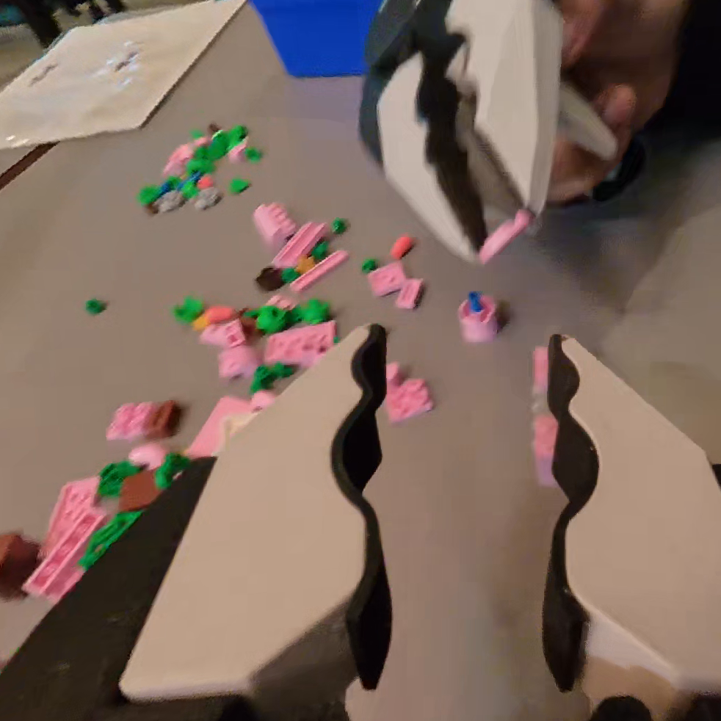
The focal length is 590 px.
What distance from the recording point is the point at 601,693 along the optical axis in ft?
0.22

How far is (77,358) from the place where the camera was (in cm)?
33.5

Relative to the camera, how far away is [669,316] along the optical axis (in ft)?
0.75

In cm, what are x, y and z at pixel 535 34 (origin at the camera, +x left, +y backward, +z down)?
(-4.7, -15.3, -8.4)

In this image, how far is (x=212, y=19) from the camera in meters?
0.68

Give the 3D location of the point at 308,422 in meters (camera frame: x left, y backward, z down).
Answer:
(0.008, -0.105, 0.011)

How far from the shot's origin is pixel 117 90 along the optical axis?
597mm

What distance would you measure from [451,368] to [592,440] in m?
0.16

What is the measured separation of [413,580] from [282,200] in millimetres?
266

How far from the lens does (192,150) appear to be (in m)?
0.45

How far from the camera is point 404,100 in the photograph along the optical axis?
20.2cm

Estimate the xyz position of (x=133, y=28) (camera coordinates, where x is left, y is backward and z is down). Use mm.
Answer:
(230, -727, -354)

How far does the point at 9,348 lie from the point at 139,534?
1.029ft

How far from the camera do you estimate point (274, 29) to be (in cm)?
48.7

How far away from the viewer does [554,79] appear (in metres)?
0.15
